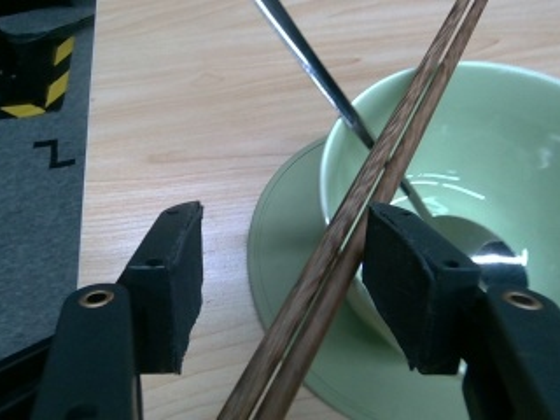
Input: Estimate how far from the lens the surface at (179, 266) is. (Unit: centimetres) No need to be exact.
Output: Its depth is about 8 centimetres.
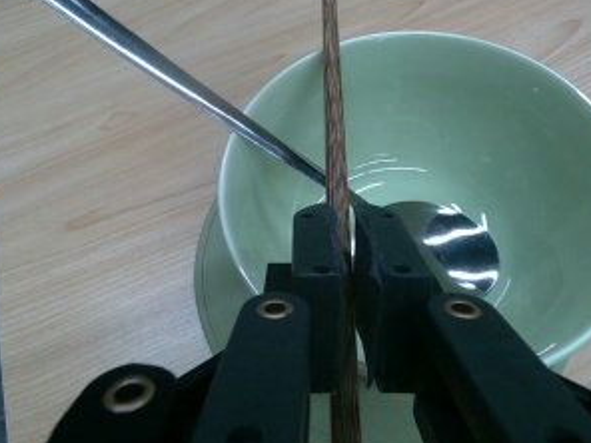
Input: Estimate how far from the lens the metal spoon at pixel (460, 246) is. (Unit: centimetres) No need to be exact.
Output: Its depth is about 16 centimetres.
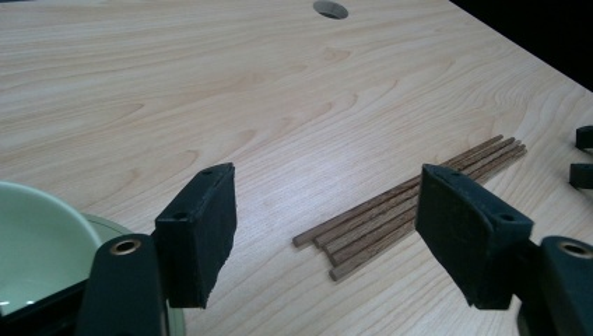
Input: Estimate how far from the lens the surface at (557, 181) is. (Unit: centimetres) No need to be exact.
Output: Its depth is about 29 centimetres.
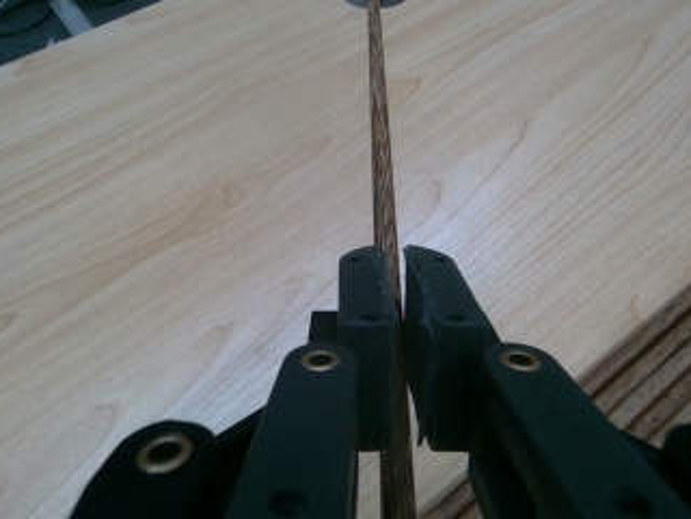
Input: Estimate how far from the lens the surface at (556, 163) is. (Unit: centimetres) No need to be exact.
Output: Its depth is about 23 centimetres.
